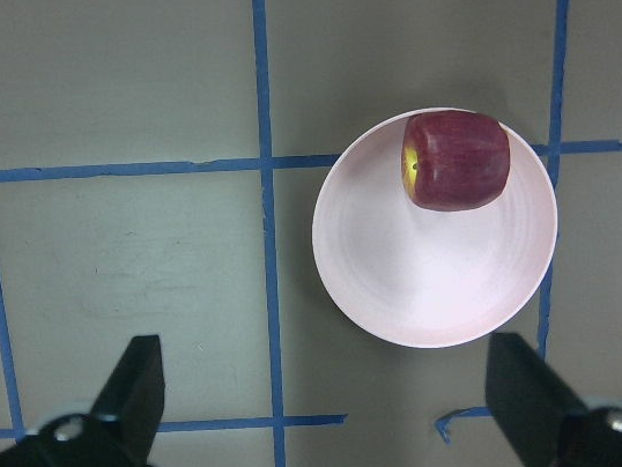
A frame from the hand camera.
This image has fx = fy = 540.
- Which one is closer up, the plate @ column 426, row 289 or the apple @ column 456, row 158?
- the apple
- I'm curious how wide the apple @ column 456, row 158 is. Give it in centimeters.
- about 7.8cm
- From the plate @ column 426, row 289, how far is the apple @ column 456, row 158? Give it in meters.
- about 0.139m
